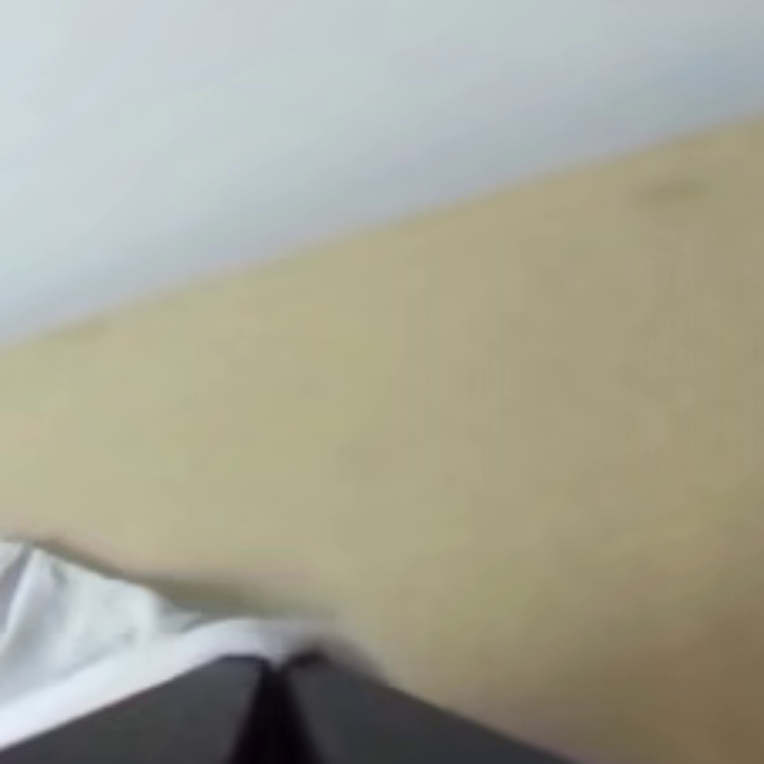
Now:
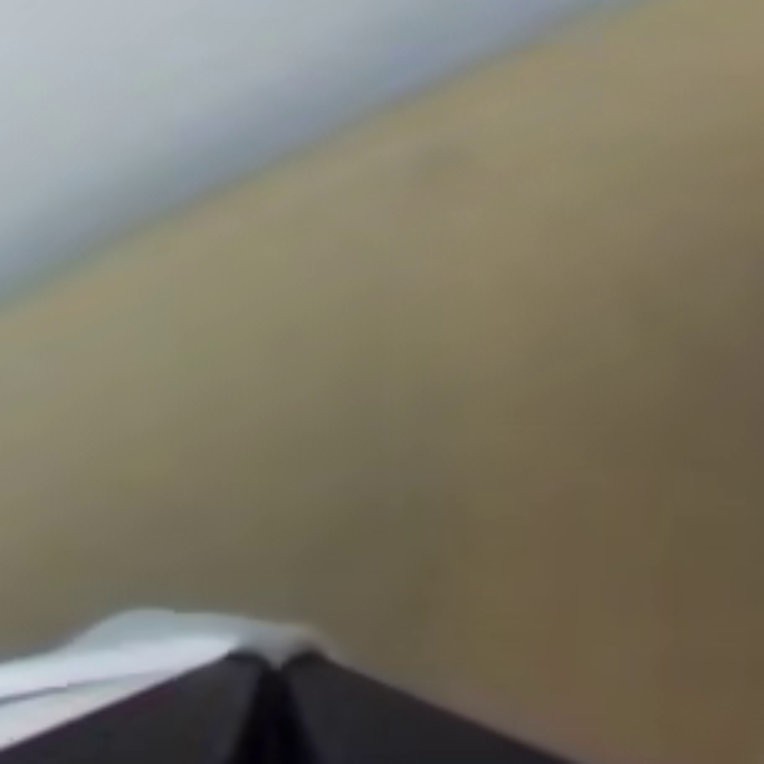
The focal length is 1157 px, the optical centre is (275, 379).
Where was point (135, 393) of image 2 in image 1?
[345, 353]
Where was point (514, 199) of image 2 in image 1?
[750, 225]
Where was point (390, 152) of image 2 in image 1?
[637, 179]
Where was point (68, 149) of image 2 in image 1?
[330, 127]
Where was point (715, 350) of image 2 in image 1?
out of view
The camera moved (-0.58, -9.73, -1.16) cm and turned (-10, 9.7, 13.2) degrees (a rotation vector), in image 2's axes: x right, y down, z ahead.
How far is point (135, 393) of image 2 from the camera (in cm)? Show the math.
Match in image 1: (345, 353)
Lens distortion: small
Corrected for the turn = (345, 353) rotated by (10, -9.7, -13.2) degrees = (117, 156)
Disparity in y = 156 - 393 = -237 px
Pixels from centre = 156 - 379 = -223 px
Depth = (focal length · move down - pixels from centre · move ahead) / disparity = (1157 · (-9.73) - (-223) · (-1.16)) / (-237) = (-11257.61 - 258.68) / (-237) = -11516.29 / (-237) = 48.6 cm
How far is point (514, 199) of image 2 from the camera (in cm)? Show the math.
Match in image 1: (750, 225)
Lens distortion: too large to triangulate
Depth ≈ 43.8 cm
